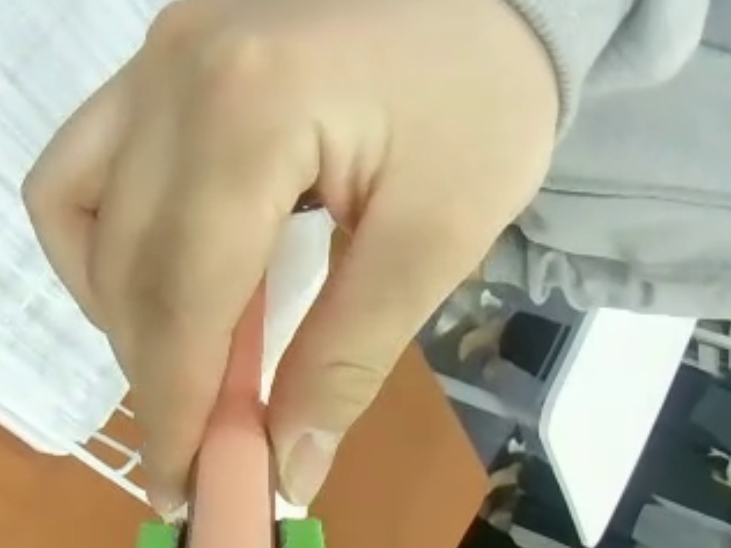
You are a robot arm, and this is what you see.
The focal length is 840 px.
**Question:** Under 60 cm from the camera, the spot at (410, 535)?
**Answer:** no

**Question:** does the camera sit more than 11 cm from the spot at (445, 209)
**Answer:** yes

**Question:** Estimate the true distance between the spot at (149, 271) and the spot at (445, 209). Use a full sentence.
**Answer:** From the spot at (149, 271) to the spot at (445, 209) it is 6.3 cm.

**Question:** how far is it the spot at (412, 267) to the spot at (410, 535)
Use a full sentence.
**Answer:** The actual distance between the spot at (412, 267) and the spot at (410, 535) is close to 87.7 cm.

